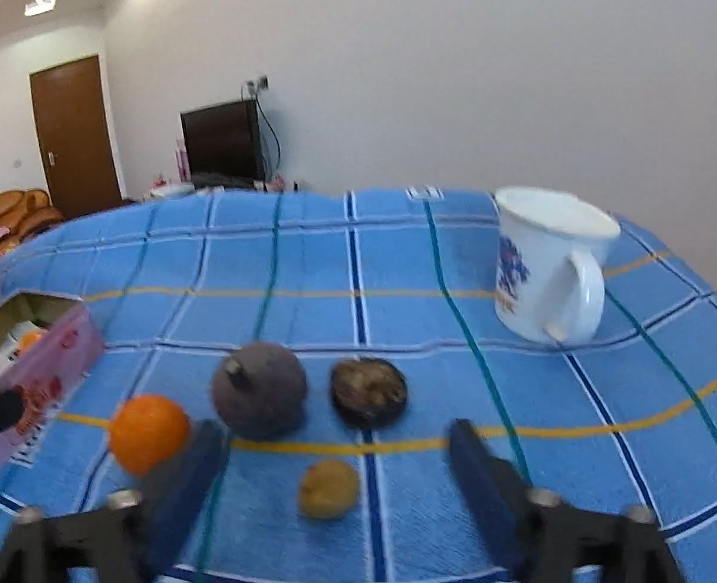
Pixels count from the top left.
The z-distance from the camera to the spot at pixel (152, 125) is 256.4 cm.
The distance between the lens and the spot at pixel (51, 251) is 35.4 cm.
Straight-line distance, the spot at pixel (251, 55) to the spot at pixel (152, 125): 157.3 cm.
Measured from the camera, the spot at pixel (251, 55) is 157.8 cm away.
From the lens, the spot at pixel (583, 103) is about 83.6 cm away.
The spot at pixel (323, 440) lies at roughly 18.0 cm from the camera.
